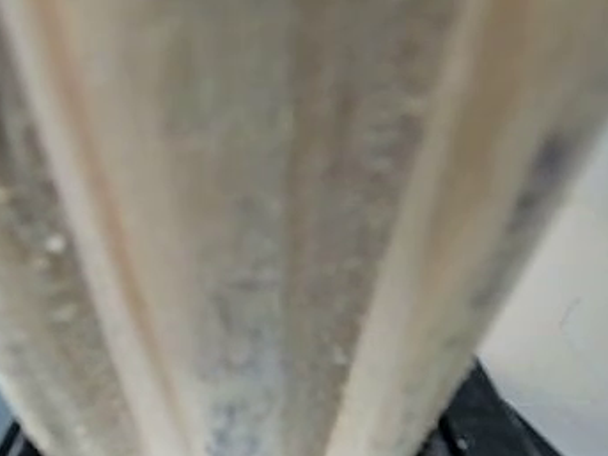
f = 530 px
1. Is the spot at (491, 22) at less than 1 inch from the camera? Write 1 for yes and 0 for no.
0
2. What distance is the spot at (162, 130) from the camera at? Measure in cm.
3.8 centimeters
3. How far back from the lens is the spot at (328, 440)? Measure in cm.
5.8 centimeters
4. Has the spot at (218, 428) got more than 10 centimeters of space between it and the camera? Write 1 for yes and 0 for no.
0
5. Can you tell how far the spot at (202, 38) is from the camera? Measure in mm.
36 millimeters
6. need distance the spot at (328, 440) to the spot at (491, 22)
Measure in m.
0.043 meters
